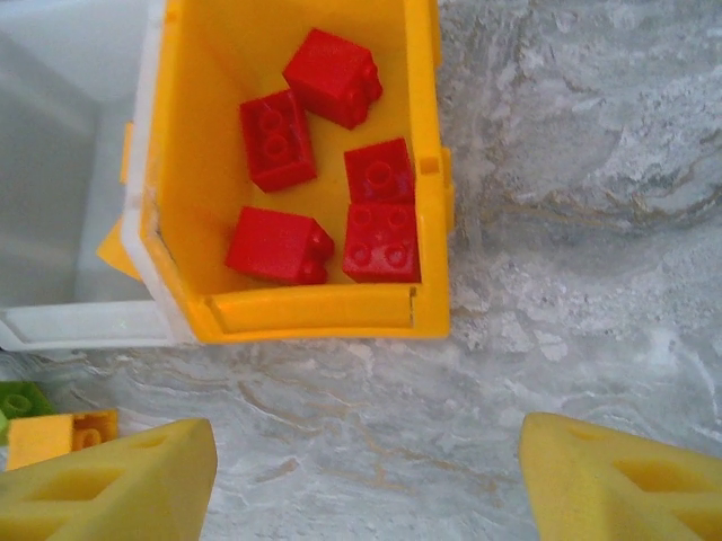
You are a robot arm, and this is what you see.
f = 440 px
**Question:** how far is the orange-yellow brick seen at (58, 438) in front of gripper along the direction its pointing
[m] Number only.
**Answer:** 0.094

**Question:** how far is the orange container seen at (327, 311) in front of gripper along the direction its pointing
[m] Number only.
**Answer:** 0.098

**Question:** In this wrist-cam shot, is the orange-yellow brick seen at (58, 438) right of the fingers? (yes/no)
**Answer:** No

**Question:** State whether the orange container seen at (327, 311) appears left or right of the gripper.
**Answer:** left

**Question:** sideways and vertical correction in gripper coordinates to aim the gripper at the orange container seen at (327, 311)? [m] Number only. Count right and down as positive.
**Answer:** (-0.016, 0.027)

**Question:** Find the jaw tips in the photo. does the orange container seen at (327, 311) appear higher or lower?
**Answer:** Higher

